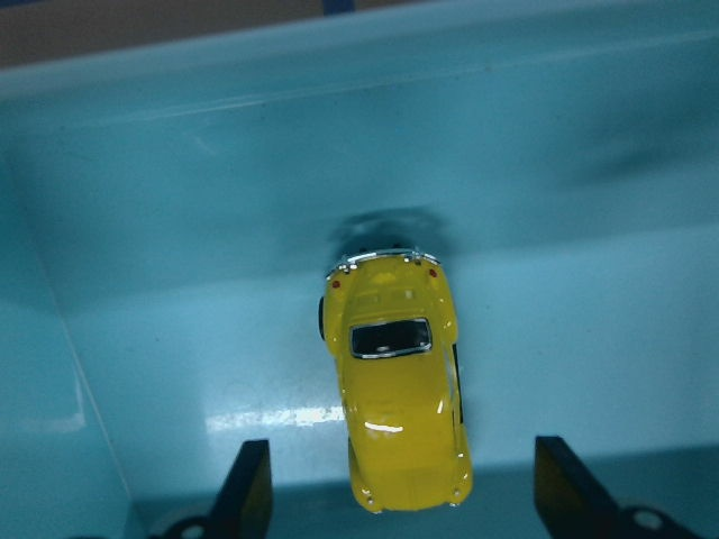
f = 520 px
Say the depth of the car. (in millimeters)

about 164 millimeters

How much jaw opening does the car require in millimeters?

about 40 millimeters

